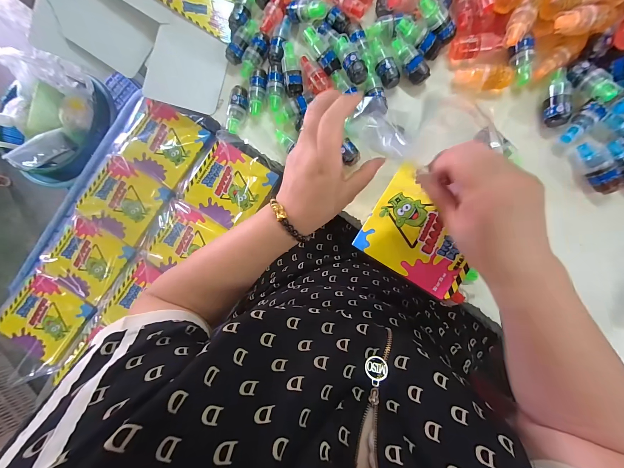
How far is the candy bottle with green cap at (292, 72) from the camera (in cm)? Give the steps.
Edges: (288, 41), (295, 97)
Physical size ≈ 9.2 cm
Size in the image = √((295 − 288)² + (97 − 41)²) = 56 px
Focal length ≈ 260 px
Distance = focal length × physical size ÷ size in the image = 260 × 9.2 ÷ 56 = 42.7 cm
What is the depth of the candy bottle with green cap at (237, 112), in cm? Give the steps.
Edges: (242, 86), (231, 133)
Physical size ≈ 8.4 cm
Size in the image = √((242 − 231)² + (133 − 86)²) = 48 px
Distance = focal length × physical size ÷ size in the image = 260 × 8.4 ÷ 48 = 45.5 cm
